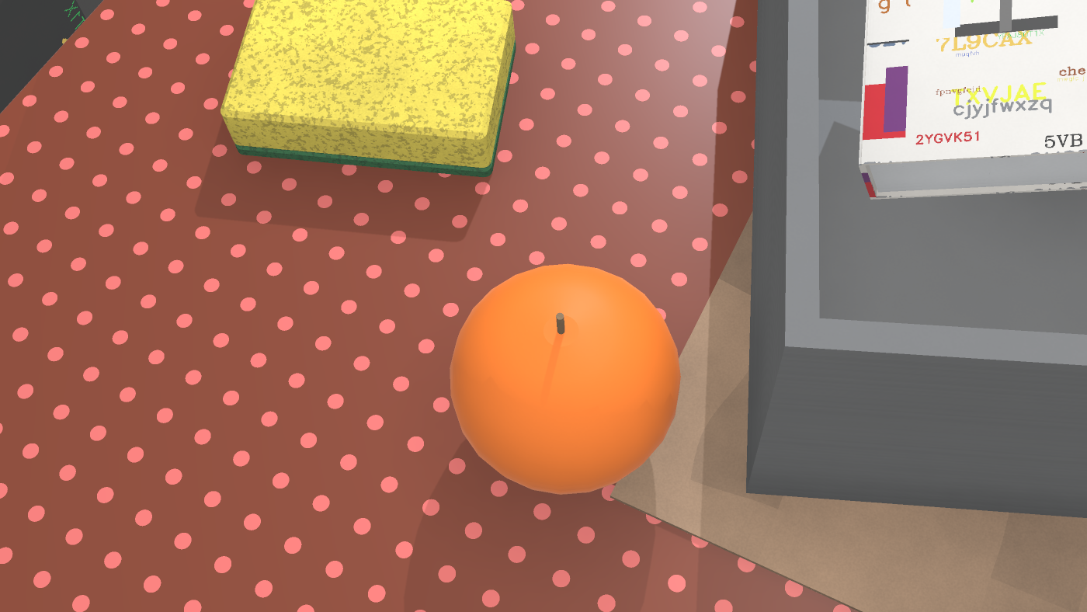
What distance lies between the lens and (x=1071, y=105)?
1.246ft

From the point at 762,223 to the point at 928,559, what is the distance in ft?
0.430

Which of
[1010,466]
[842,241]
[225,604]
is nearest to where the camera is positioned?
[1010,466]

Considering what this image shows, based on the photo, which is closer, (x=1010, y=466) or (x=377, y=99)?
(x=1010, y=466)

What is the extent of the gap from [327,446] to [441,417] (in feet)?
0.143

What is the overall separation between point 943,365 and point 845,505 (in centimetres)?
11.5

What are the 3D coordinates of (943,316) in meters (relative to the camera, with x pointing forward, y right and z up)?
(0.488, 0.151, -0.004)

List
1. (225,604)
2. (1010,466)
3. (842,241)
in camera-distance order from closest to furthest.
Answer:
(1010,466), (225,604), (842,241)

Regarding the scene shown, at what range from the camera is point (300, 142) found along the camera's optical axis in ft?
1.735

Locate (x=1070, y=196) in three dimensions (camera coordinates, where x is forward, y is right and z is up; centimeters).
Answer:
(51.0, 20.8, 4.3)

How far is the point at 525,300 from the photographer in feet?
1.390

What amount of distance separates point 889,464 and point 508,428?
126mm

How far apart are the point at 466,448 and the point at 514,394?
7.3cm

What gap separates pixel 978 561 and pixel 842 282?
0.378 feet

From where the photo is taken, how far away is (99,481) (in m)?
0.479

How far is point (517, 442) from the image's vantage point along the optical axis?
417 mm

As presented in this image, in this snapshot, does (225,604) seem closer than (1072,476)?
No

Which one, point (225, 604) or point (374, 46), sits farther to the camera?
point (374, 46)

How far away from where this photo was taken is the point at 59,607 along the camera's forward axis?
18.02 inches

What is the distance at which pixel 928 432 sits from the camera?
1.313 ft

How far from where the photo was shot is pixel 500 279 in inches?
20.12

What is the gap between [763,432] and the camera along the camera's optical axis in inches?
16.25

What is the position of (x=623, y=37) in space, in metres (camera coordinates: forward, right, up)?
(0.564, 0.035, 0.117)
